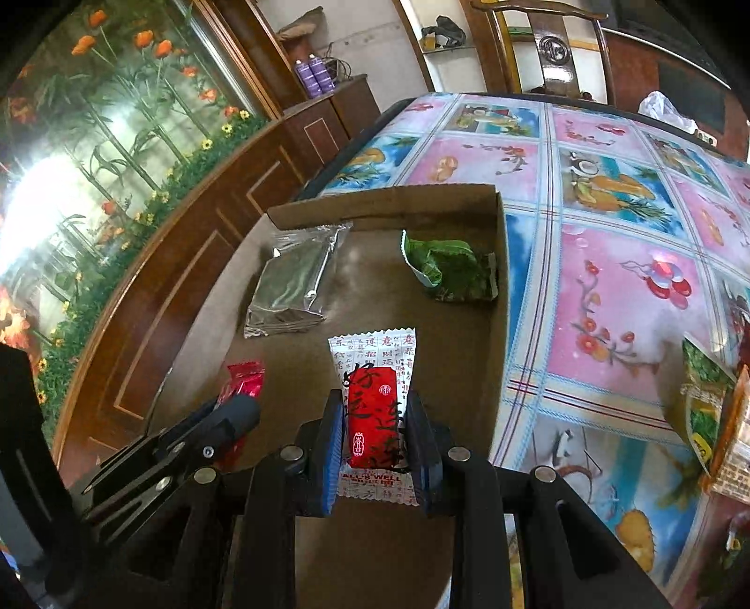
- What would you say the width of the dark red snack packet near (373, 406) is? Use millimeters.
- The width across the dark red snack packet near (373, 406) works out to 19 millimeters.
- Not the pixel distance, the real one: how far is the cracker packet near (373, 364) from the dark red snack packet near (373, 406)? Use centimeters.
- The dark red snack packet near (373, 406) lies at a distance from the cracker packet near (373, 364) of about 2 centimeters.
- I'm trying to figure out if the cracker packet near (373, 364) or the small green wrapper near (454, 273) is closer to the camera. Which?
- Weighing the cracker packet near (373, 364) against the small green wrapper near (454, 273) for camera distance, the nearer is the cracker packet.
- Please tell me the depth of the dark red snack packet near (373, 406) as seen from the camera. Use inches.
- The camera sees the dark red snack packet near (373, 406) at a depth of 4 inches.
